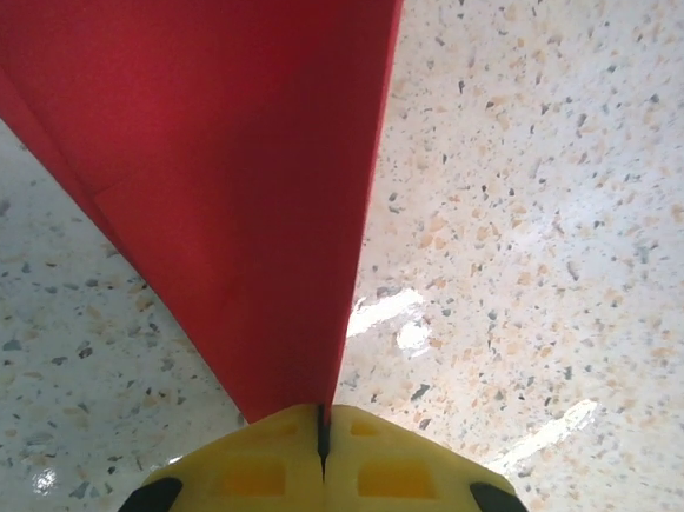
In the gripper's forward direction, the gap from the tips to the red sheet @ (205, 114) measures one inch.
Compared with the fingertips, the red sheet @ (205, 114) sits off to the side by one inch to the left.
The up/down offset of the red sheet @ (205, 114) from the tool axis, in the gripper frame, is two inches up.
